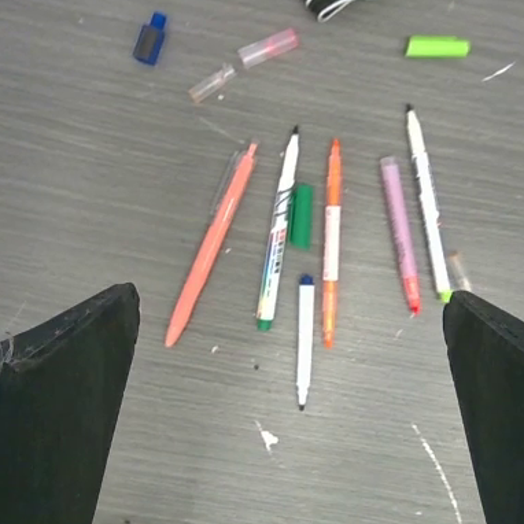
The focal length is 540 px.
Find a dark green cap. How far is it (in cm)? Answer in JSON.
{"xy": [303, 213], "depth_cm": 35.0}
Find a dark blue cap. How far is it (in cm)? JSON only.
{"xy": [150, 37], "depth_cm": 34.5}
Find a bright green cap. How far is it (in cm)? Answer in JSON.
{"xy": [438, 45], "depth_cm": 35.5}
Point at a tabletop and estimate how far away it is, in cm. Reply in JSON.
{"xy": [21, 174], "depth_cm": 35.0}
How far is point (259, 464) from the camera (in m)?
0.35
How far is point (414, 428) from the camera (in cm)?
35.9
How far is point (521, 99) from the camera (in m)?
0.37
